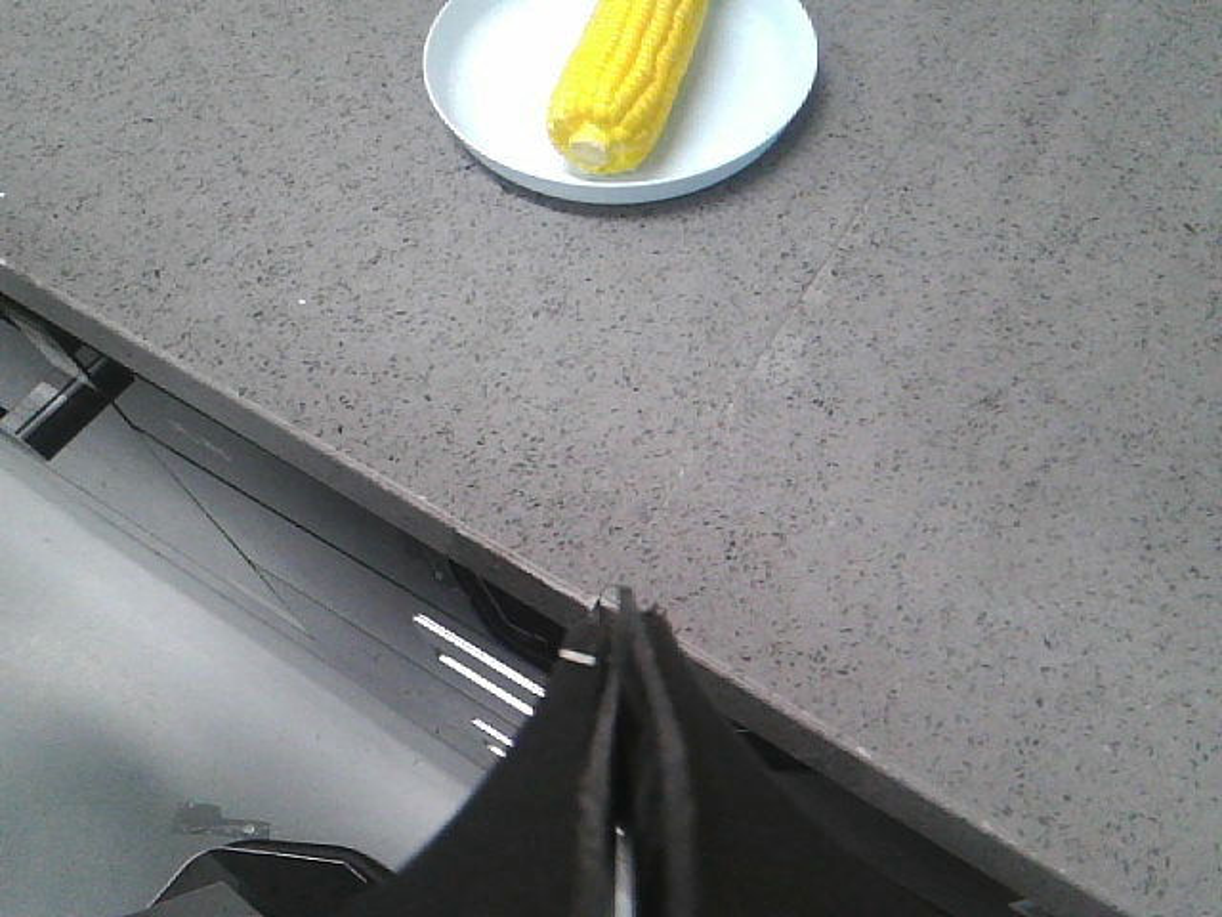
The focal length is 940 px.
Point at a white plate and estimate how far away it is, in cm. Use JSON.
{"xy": [755, 86], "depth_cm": 44.8}
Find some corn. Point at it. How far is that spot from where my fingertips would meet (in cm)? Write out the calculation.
Where the fingertips would meet: at (629, 694), depth ≈ 11.7 cm
Corn: at (629, 79), depth ≈ 38.9 cm
Forward = object depth - fingertip depth = 38.9 - 11.7 = 27.2 cm
Right of the fingertips ≈ 0.7 cm
Down from the fingertips ≈ -17.9 cm
Distance = sqrt(forward^2 + right^2 + down^2) = sqrt(27.2^2 + 0.7^2 + (-17.9)^2) = 32.6 cm
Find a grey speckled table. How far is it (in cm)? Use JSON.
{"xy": [917, 440], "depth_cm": 34.9}
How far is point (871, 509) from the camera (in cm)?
33.5
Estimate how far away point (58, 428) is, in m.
0.631
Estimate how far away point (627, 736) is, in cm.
9.5
